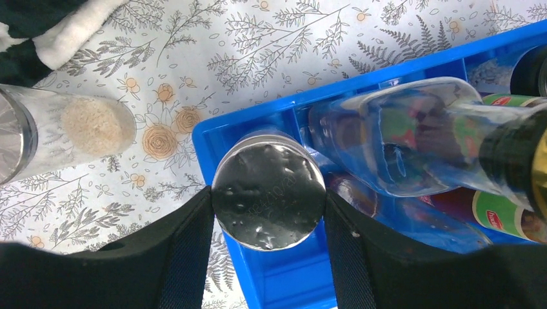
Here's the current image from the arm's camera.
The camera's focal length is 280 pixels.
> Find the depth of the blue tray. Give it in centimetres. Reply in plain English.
Maybe 30.7 cm.
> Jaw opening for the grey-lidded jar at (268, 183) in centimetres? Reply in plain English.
Around 5.5 cm, I'd say.
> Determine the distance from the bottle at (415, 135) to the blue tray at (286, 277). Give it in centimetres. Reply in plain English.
Around 24.8 cm, point to point.
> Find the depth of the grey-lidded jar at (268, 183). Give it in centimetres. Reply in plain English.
Close to 12.9 cm.
